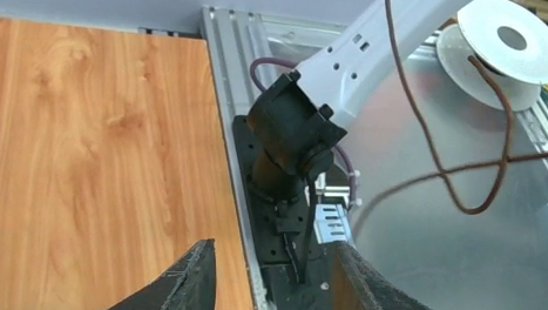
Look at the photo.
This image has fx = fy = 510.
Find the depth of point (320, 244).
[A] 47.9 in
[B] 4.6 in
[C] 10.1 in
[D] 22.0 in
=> D
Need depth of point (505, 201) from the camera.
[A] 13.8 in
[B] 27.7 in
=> B
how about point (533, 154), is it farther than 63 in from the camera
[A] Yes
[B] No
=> B
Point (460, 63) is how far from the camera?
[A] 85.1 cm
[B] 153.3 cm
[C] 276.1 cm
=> A
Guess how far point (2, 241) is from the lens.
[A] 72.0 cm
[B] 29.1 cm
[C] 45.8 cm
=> C
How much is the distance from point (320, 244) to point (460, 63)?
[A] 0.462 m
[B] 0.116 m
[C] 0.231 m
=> A
